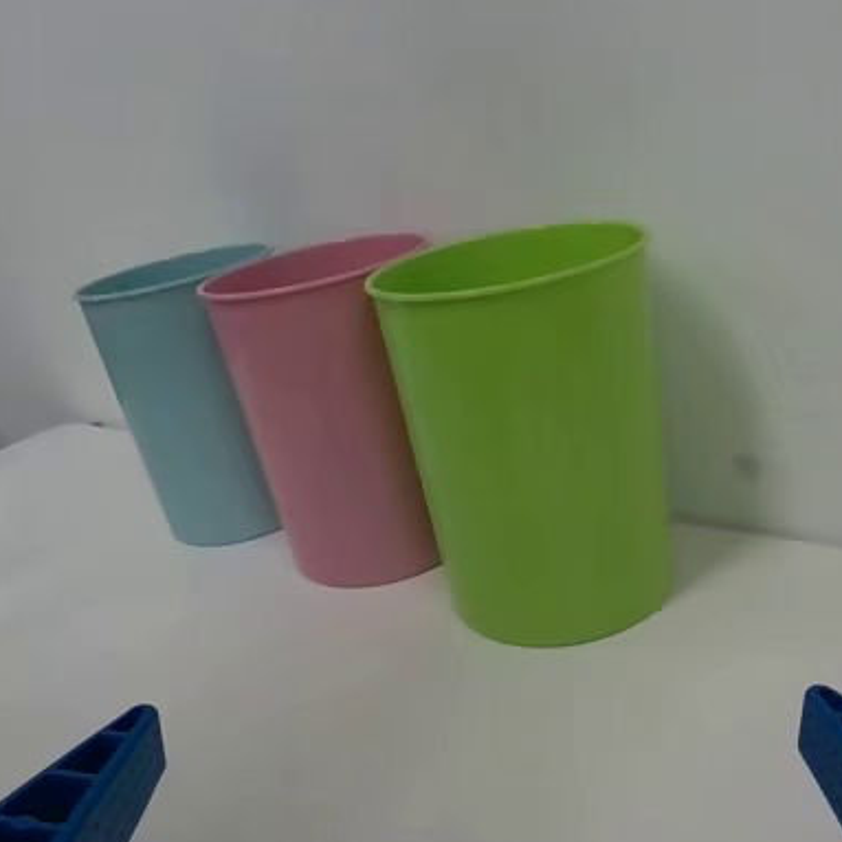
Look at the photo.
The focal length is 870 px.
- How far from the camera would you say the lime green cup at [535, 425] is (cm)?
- 46.9 cm
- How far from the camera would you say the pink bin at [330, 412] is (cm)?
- 57.8 cm
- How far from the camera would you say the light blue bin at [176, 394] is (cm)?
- 68.4 cm
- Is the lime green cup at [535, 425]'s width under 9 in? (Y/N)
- Y
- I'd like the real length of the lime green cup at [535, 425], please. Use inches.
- 10.6 in
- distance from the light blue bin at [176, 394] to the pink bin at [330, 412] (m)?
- 0.177 m
